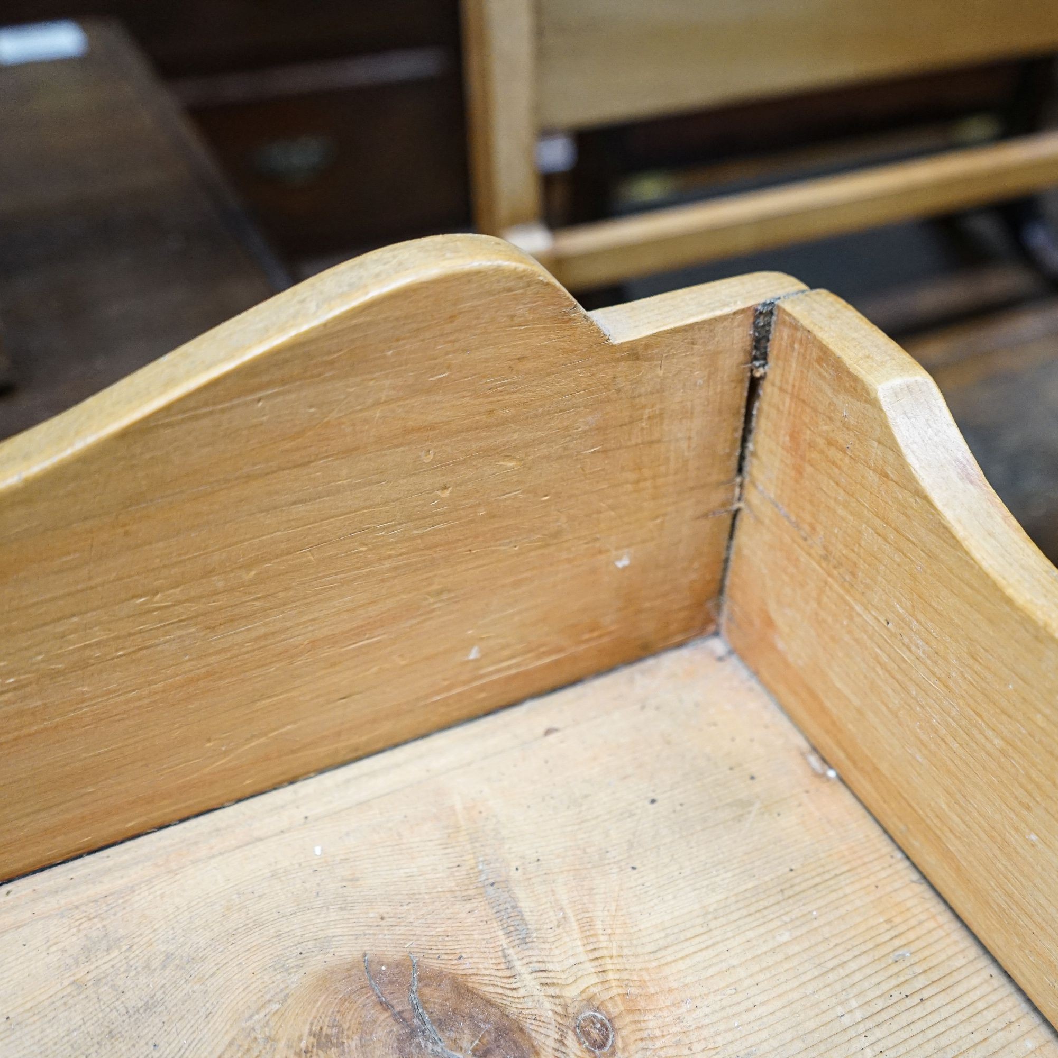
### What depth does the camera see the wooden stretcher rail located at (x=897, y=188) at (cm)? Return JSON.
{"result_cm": 91}

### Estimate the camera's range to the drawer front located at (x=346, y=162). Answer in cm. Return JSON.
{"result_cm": 112}

